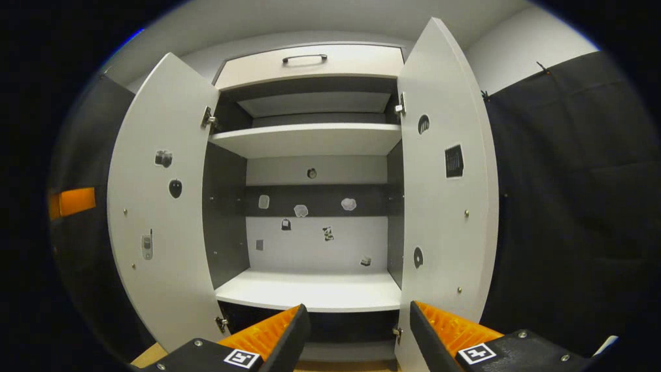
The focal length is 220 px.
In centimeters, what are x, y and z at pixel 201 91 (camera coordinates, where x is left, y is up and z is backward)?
(32.6, 27.4, -39.1)

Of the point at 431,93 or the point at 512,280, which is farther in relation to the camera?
the point at 512,280

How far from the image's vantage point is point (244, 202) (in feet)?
2.270

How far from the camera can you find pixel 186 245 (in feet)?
1.154

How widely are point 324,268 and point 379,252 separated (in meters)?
0.199

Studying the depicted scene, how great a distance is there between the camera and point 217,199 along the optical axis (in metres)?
0.522

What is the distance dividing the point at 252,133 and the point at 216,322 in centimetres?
55.1

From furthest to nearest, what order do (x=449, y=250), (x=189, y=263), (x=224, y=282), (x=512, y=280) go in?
(x=512, y=280) > (x=224, y=282) > (x=189, y=263) > (x=449, y=250)

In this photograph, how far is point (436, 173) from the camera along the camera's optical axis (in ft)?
0.852

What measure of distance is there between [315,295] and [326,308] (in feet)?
0.242

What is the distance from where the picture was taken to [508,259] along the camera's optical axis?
662 mm

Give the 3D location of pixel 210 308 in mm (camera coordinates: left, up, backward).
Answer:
(315, -328, -366)

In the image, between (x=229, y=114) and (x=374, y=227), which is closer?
(x=229, y=114)

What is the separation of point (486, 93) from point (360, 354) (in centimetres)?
158.5

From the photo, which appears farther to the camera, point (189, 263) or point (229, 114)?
point (229, 114)

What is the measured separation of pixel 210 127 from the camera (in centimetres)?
45.8

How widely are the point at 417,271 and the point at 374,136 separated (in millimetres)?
363

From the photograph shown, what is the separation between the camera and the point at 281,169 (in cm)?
70.7

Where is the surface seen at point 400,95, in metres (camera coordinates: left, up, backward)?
(-0.152, 0.241, -0.420)

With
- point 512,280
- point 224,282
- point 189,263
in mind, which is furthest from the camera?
point 512,280

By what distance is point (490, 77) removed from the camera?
1.144m

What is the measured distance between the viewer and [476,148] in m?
0.164

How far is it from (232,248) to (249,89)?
0.534 meters
